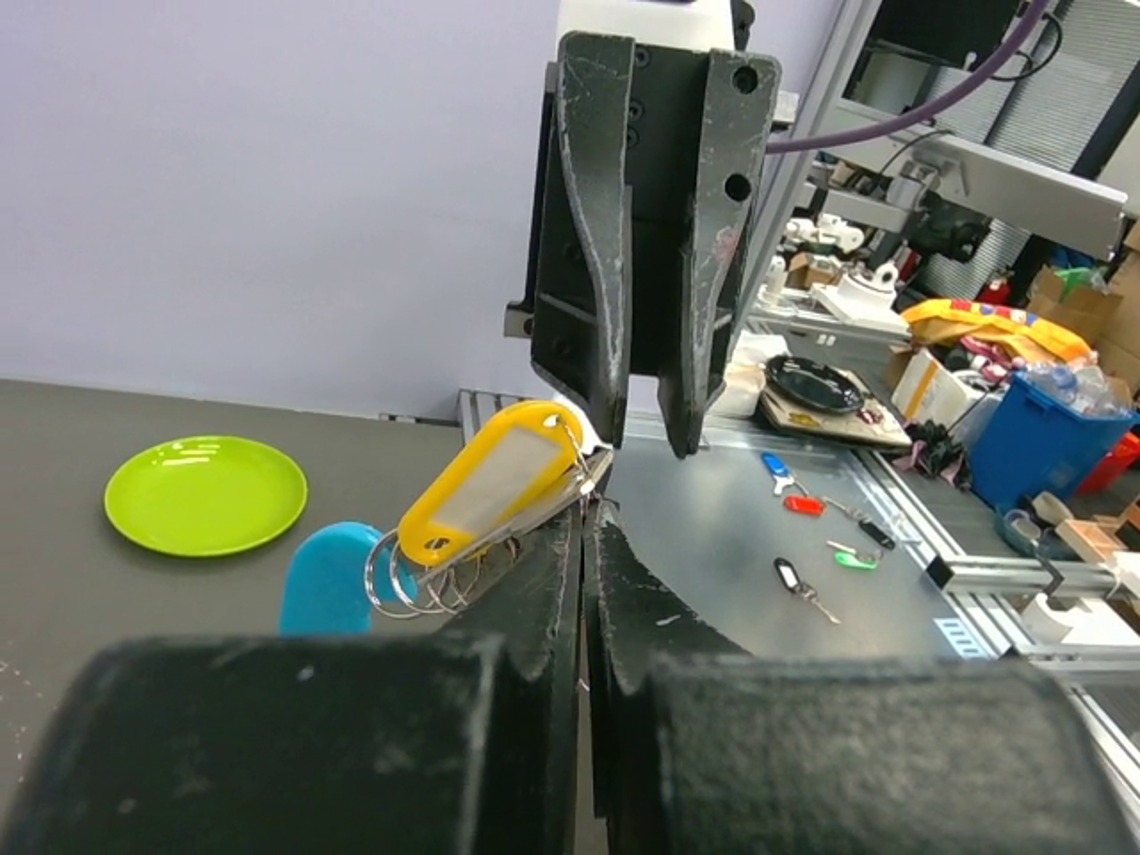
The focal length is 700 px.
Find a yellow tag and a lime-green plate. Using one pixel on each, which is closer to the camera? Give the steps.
Yellow tag: at (524, 449), depth ≈ 13.4 cm
Lime-green plate: at (196, 497), depth ≈ 58.3 cm
Depths: 13.4 < 58.3
Closer to the camera: yellow tag
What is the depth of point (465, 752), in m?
0.033
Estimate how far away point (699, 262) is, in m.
0.179
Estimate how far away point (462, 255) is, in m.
0.734
